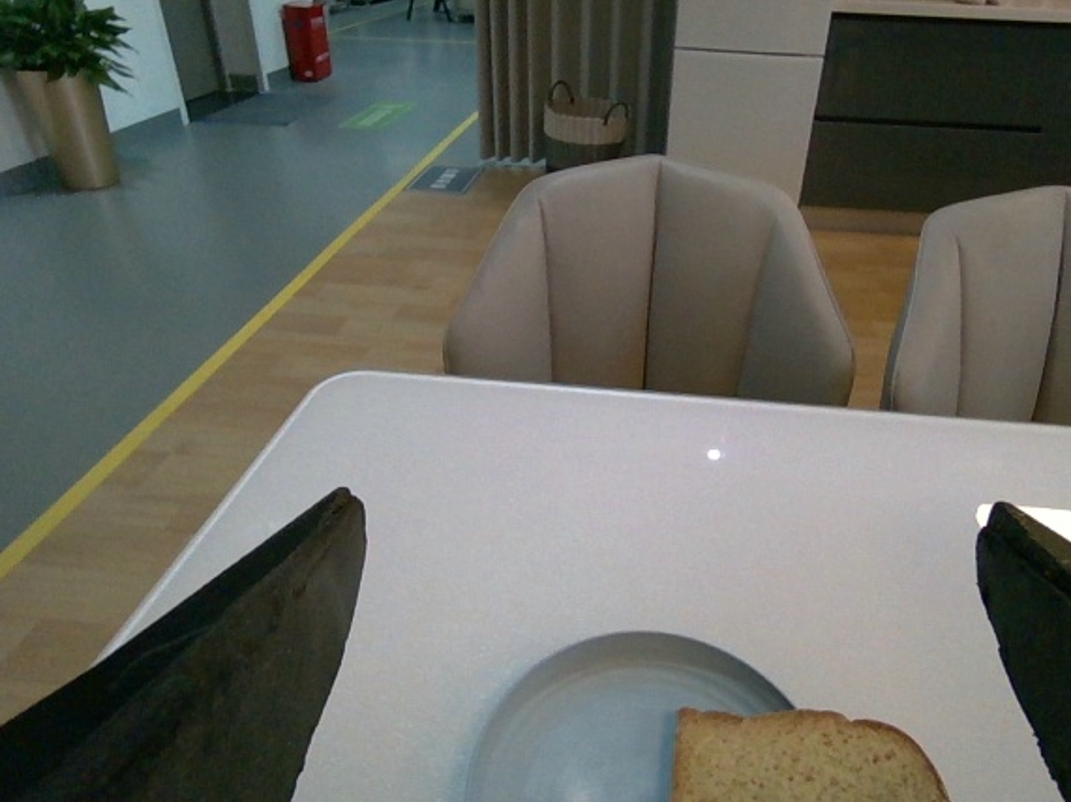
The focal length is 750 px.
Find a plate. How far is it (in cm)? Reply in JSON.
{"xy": [582, 731], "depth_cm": 44.3}
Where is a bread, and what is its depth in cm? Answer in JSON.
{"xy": [781, 756], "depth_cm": 39.6}
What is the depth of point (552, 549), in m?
0.593
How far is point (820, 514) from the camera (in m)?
0.634
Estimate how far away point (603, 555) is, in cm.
58.7
